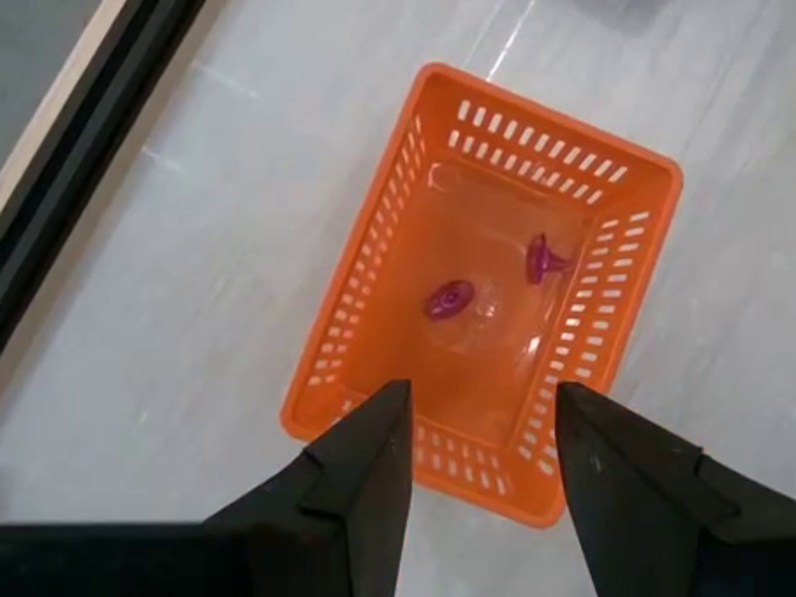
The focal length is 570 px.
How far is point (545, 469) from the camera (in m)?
0.235
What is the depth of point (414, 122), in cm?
22.8
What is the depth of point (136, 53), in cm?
25.6
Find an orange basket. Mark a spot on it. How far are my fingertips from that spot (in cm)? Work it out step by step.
Where the fingertips would meet: pixel (487, 407), depth ≈ 11.0 cm
Orange basket: pixel (497, 175), depth ≈ 27.2 cm
Ahead = object depth − fingertip depth = 27.2 − 11.0 = 16.2 cm
Right of the fingertips ≈ 2.0 cm
Down from the fingertips ≈ -8.2 cm
Straight-line distance = √(ahead² + right² + down²) = √(16.2² + 2.0² + (-8.2)²) = 18.3 cm
